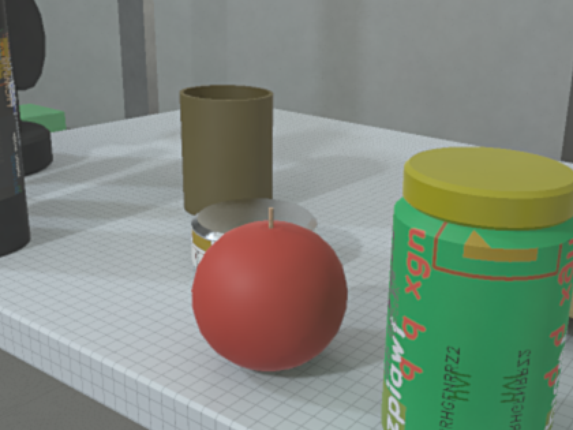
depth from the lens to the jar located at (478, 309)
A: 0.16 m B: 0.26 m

B

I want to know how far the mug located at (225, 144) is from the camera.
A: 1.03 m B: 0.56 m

B

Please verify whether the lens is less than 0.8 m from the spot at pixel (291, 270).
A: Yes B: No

A

